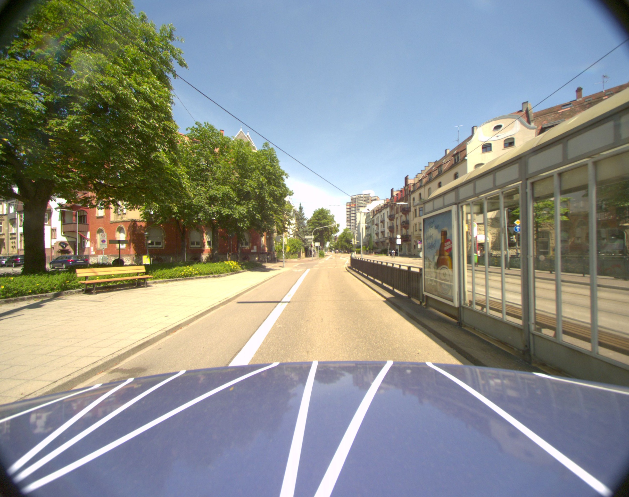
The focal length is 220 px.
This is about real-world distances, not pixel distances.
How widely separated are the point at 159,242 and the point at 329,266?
2100 cm

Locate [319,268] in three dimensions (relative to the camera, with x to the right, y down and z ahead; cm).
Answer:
(35, 169, 2138)

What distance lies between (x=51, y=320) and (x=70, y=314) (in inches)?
20.7

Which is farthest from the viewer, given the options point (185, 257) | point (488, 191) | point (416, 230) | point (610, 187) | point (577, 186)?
point (416, 230)

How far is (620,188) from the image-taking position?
1.84 meters

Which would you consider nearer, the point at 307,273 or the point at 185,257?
the point at 307,273

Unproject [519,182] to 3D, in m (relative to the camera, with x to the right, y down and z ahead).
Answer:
(2.49, -0.83, 2.69)

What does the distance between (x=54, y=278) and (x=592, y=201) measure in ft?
45.1

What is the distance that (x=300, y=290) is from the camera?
9.69 meters

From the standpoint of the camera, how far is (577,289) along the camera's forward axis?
334 inches

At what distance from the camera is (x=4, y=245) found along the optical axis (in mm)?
40241

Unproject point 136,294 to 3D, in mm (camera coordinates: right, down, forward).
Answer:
(-6552, 1601, 8098)

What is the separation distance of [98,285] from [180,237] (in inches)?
924

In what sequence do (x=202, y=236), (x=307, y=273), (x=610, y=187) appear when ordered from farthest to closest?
1. (x=202, y=236)
2. (x=307, y=273)
3. (x=610, y=187)

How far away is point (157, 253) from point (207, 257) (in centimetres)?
565

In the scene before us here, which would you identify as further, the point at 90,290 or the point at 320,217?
the point at 320,217

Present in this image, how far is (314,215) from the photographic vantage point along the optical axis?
5689 cm

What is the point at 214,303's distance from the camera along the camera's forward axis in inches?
284

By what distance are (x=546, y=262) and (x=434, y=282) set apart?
2291mm

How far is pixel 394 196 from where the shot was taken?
66.6 meters

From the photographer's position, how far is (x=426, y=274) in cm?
508

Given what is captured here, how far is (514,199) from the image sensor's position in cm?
276
